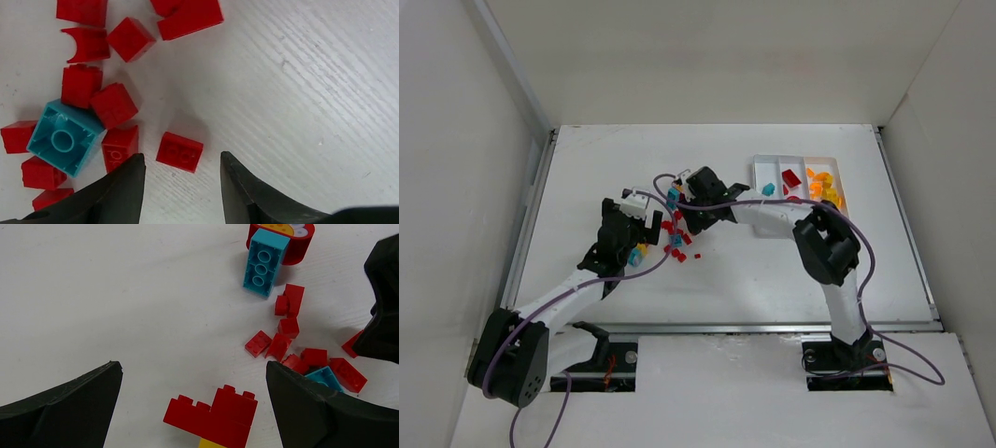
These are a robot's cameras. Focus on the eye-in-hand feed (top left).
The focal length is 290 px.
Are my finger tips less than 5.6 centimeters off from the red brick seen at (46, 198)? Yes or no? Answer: no
